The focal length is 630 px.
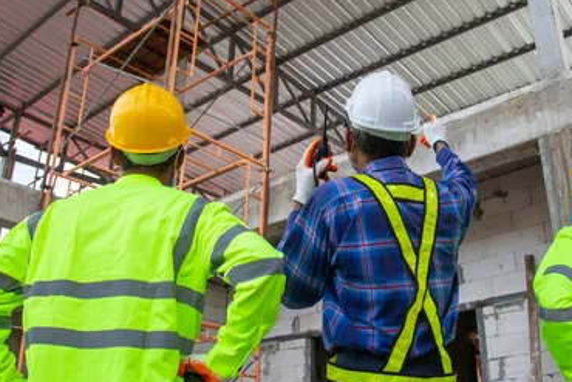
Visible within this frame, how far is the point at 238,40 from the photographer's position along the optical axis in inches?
519

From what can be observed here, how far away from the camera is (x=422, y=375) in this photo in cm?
174

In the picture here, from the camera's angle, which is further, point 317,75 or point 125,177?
point 317,75

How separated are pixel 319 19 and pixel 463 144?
253 inches

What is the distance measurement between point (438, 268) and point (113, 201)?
99 cm

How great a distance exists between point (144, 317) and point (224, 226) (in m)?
0.33

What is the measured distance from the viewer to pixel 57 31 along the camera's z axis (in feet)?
45.0

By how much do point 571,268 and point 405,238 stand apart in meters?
0.80

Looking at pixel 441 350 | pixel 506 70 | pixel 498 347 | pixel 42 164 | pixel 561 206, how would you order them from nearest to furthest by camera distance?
pixel 441 350, pixel 561 206, pixel 498 347, pixel 506 70, pixel 42 164

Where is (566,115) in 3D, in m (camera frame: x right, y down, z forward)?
(2.52, -0.68, 5.42)

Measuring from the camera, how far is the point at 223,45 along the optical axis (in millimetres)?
13632

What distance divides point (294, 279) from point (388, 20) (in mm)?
10282

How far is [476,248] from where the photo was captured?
310 inches

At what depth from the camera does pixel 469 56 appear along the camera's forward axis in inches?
471

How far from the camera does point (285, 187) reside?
7924 millimetres

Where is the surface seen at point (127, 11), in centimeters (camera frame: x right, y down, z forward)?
(-311, -355, 1289)

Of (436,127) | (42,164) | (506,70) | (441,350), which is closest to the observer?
(441,350)

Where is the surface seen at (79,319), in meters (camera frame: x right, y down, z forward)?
(-0.53, 0.33, 1.69)

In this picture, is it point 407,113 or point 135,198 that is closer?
point 135,198

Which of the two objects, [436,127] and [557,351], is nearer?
[557,351]

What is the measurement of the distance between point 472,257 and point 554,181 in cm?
276

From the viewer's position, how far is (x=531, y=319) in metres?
6.73

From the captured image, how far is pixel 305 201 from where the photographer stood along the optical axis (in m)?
2.31
